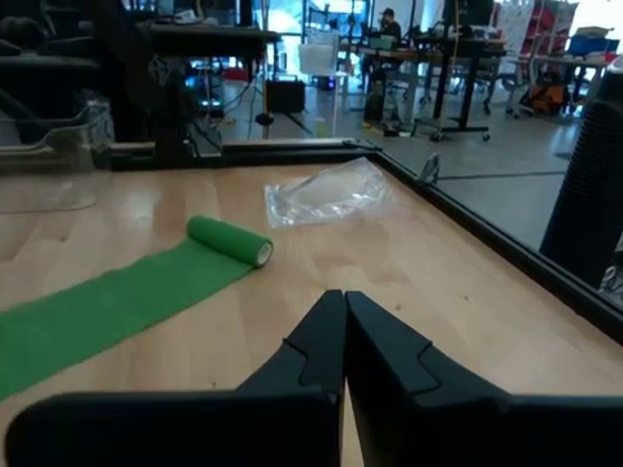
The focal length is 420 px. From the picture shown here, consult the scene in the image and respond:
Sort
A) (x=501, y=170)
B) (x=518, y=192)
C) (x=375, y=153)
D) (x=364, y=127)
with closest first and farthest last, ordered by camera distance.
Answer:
(x=375, y=153) < (x=518, y=192) < (x=501, y=170) < (x=364, y=127)

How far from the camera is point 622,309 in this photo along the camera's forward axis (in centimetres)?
35.9

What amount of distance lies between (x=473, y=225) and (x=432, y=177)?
0.506 feet

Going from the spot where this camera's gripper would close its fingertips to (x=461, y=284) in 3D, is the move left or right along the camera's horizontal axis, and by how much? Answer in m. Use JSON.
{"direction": "right", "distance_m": 0.138}

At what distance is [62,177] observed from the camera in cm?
62.1

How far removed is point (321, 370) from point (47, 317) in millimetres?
349

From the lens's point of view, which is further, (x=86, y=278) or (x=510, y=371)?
(x=86, y=278)

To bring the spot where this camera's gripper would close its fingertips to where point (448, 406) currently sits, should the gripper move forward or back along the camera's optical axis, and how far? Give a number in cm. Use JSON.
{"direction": "back", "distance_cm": 6.1}

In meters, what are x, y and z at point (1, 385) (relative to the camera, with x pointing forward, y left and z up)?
(0.269, 0.204, -0.100)

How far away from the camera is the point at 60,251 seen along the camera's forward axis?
16.94 inches

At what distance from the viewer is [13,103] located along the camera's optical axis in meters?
0.597

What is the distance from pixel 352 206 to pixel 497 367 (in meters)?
0.293

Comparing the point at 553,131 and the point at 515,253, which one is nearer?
the point at 515,253

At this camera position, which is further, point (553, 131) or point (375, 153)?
point (553, 131)

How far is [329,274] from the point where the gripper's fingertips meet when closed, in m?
0.311

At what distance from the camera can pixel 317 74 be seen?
368.9cm

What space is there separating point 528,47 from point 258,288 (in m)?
6.042

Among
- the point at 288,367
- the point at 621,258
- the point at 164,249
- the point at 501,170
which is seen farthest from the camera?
the point at 501,170

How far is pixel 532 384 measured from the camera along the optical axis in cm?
29.7

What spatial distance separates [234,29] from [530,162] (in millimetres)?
3575

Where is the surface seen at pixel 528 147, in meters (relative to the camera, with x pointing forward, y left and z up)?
(4.336, -2.226, 0.884)

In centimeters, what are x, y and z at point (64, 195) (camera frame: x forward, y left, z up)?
(56.2, 33.6, 5.2)

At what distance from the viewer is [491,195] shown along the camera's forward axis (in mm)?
3059

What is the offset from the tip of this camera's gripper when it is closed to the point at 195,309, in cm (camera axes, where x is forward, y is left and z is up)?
(24.7, 10.8, -4.6)

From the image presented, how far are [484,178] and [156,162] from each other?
125.19 inches

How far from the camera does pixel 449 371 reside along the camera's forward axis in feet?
0.213

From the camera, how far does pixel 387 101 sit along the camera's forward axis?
5.023m
